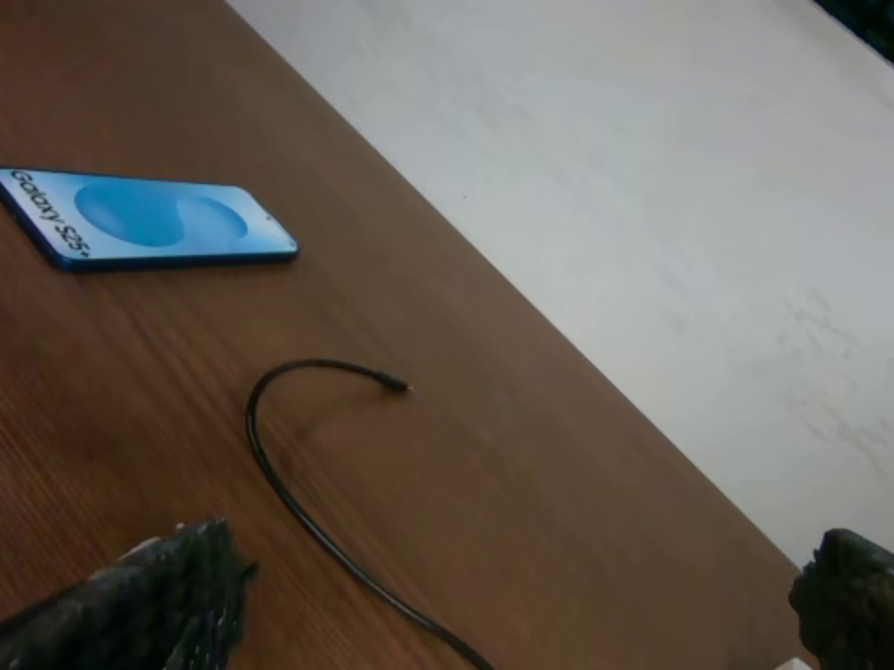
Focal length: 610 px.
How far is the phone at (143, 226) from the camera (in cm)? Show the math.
Real size ≈ 16.1 cm
Opposite edges: (14, 216), (292, 239)
Apparent size = √((292 − 14)² + (239 − 216)²) = 279 px
Distance from the camera = focal length × real size ÷ apparent size = 610 × 16.1 ÷ 279 = 35.2 cm
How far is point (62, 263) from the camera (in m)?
0.299
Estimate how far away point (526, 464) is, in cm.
44.0
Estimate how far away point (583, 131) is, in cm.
61.7
